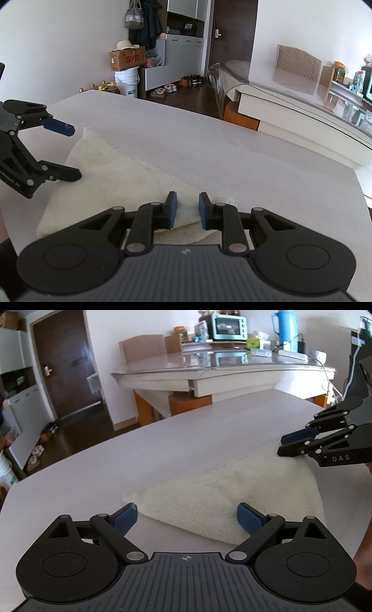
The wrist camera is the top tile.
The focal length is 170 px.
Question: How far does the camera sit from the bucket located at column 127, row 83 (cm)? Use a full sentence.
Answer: The bucket located at column 127, row 83 appears at a camera distance of 184.7 cm.

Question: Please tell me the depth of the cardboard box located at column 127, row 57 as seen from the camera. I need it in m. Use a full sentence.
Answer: The cardboard box located at column 127, row 57 lies at roughly 1.658 m from the camera.

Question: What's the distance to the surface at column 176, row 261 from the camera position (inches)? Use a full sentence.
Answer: The distance from the camera to the surface at column 176, row 261 is 2.0 in.

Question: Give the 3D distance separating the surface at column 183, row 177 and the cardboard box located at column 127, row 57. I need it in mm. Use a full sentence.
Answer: A straight line from the surface at column 183, row 177 to the cardboard box located at column 127, row 57 would be 1987 mm long.

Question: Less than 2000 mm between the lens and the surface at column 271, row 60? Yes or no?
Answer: yes

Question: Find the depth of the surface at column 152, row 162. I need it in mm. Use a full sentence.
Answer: The surface at column 152, row 162 is at a depth of 222 mm.

